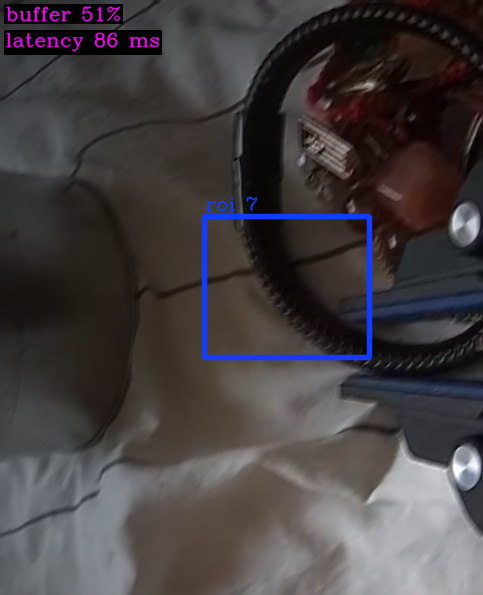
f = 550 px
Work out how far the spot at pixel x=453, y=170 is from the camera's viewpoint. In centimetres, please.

roughly 10.5 cm

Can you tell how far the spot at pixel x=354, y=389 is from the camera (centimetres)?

roughly 11.2 cm

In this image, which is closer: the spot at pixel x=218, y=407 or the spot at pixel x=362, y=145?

the spot at pixel x=362, y=145

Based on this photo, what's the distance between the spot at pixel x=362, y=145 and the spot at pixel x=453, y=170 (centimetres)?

roughly 2.0 cm

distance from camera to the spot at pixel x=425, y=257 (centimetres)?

roughly 8.9 cm

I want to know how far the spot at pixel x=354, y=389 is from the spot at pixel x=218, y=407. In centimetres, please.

roughly 3.8 cm

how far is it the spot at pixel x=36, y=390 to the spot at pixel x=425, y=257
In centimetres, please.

roughly 10.3 cm

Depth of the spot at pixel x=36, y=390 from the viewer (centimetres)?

roughly 13.9 cm

